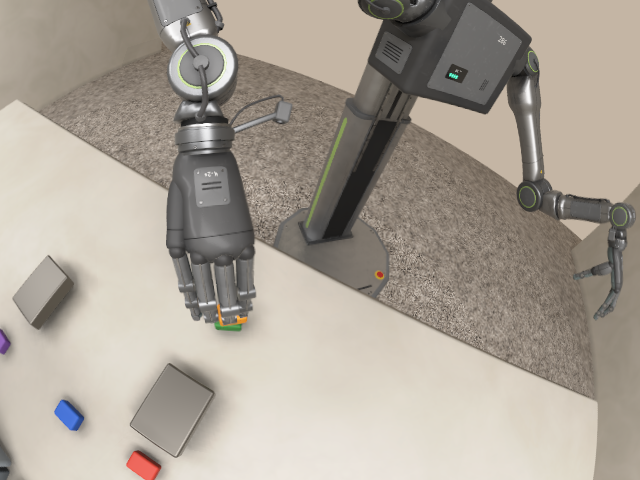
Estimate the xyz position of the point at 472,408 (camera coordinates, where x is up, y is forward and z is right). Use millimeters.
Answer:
(-381, 501, 345)

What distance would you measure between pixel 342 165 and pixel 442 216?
4.983ft

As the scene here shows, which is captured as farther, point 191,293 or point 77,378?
point 77,378

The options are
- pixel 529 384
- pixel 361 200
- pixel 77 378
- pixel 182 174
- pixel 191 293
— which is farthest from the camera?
pixel 361 200

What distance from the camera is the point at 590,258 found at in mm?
2275

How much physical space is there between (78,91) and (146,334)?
11.241 feet

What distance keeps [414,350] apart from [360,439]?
0.742 feet

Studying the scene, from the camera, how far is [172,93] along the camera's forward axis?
2325mm

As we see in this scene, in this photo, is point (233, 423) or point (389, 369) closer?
point (233, 423)

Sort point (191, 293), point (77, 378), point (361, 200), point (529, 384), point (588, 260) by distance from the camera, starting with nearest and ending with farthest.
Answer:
point (191, 293), point (77, 378), point (529, 384), point (361, 200), point (588, 260)

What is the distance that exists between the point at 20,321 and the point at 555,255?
393.3 cm

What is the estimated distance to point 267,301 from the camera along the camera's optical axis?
0.55m

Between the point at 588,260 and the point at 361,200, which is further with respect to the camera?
the point at 588,260

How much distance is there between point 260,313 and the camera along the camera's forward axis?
0.53 meters

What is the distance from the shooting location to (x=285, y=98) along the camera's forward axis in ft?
8.89

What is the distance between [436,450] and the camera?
43.0 cm

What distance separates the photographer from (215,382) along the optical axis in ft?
1.40

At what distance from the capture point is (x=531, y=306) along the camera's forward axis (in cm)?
186.4

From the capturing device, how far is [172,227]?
0.825 feet

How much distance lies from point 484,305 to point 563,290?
1411mm

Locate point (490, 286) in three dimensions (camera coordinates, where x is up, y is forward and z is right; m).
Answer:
(-0.350, 1.860, 1.282)

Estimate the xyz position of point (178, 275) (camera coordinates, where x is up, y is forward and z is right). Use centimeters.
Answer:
(-3.7, 26.9, -14.7)

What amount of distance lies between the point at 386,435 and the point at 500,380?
35.3 cm
